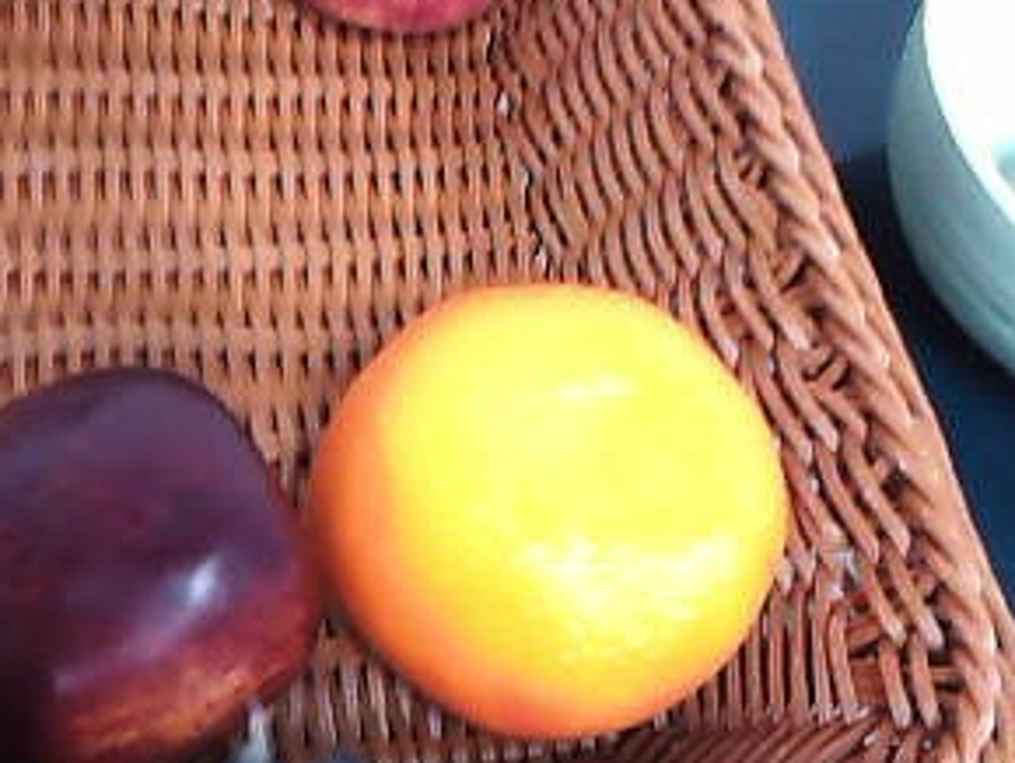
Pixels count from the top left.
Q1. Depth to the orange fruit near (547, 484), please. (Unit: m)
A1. 0.243 meters

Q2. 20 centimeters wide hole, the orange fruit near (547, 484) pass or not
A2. yes

